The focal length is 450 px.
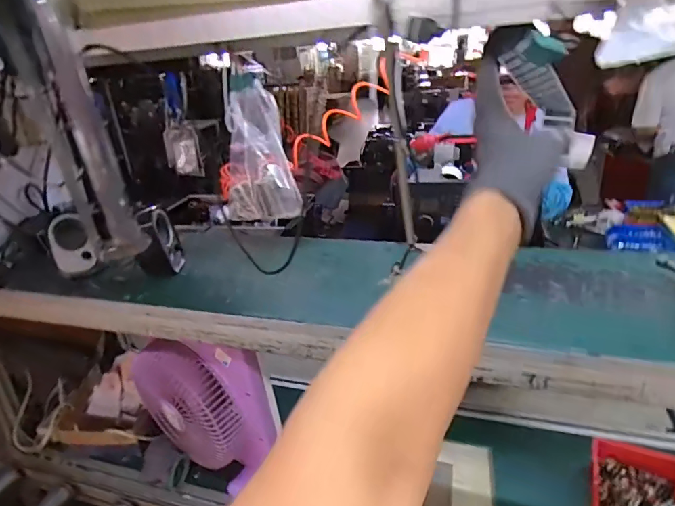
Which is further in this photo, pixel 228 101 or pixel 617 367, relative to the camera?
pixel 228 101

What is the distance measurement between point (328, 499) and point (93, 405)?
1.038m

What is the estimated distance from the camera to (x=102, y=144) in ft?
1.350

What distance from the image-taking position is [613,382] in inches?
20.30

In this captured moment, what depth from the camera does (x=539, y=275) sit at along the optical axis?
0.676m

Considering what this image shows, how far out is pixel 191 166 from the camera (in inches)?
52.91

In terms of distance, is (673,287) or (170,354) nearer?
(673,287)

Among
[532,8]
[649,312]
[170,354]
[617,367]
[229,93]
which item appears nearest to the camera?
[532,8]

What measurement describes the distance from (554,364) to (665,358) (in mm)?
125

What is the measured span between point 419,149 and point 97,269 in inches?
36.18

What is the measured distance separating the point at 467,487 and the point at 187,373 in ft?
1.776

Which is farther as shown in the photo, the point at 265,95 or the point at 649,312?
the point at 265,95

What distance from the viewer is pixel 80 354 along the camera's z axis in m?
1.172

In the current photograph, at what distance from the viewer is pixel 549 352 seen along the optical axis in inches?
20.94

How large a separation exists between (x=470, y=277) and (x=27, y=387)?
109.8cm

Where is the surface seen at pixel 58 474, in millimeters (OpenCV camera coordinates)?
(-593, 471, 933)

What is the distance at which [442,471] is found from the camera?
2.781 feet

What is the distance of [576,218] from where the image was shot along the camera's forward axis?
1.868 meters

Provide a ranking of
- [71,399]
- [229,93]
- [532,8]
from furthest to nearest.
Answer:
1. [71,399]
2. [229,93]
3. [532,8]

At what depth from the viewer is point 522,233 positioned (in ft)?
1.129

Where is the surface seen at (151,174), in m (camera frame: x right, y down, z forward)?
(-0.861, -0.361, 2.038)

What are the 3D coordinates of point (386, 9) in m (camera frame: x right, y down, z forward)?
(0.040, -0.201, 0.369)

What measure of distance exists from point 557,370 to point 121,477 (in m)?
0.874
